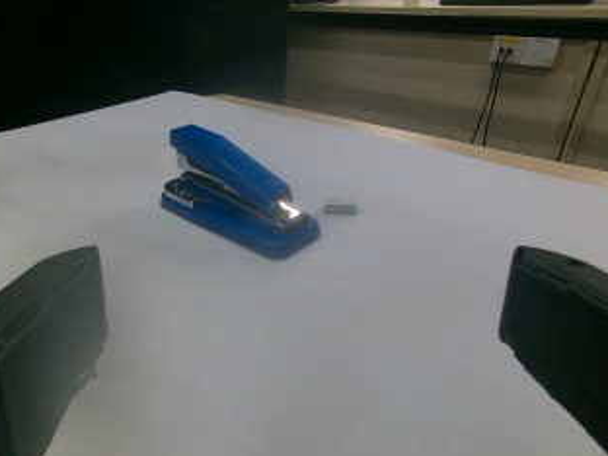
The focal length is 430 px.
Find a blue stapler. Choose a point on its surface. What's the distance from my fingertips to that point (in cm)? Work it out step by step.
Where the fingertips would meet: pixel (295, 258), depth ≈ 11.2 cm
Blue stapler: pixel (227, 193), depth ≈ 30.7 cm
Ahead = object depth - fingertip depth = 30.7 - 11.2 = 19.5 cm
Right of the fingertips ≈ -3.4 cm
Down from the fingertips ≈ -3.5 cm
Straight-line distance = sqrt(ahead^2 + right^2 + down^2) = sqrt(19.5^2 + (-3.4)^2 + (-3.5)^2) = 20.1 cm
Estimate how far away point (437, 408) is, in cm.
17.8
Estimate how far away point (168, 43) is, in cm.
95.0
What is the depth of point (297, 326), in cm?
22.4
